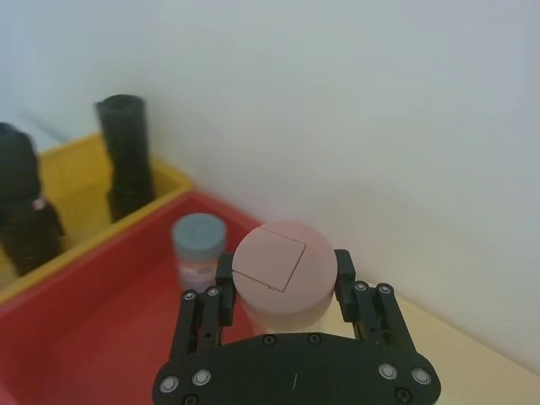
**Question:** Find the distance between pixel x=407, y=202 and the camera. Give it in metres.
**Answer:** 0.261

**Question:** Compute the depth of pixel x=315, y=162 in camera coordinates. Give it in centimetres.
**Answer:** 29.5

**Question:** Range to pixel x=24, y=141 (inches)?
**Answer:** 10.7

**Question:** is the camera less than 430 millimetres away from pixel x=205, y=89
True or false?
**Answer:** True

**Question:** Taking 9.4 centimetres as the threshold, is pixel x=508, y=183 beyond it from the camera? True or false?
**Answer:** True

